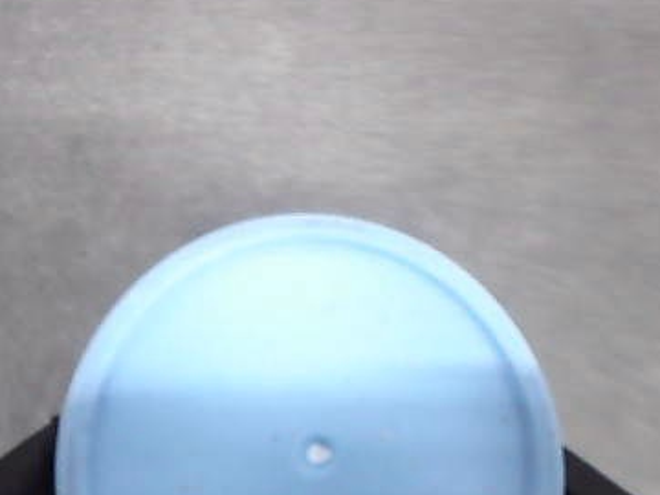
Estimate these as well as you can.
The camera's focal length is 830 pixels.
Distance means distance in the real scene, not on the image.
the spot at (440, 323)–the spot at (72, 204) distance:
14.0 cm.
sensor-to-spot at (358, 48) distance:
23.7 cm.
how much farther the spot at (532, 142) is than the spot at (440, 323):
14.1 cm.
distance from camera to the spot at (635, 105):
24.7 cm.
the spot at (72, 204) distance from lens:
21.1 cm.
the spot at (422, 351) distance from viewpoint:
9.6 cm.
